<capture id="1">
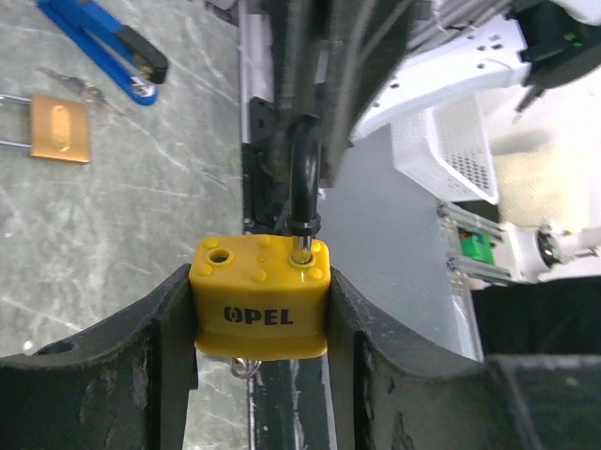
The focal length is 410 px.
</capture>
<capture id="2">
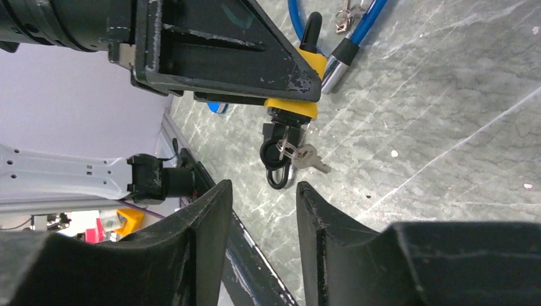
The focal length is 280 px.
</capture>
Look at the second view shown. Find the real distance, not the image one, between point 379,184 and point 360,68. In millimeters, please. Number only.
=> 126
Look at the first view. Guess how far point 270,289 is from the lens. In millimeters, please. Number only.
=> 122
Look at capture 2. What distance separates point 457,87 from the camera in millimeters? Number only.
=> 225
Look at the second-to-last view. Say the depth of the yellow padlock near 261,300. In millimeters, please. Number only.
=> 123
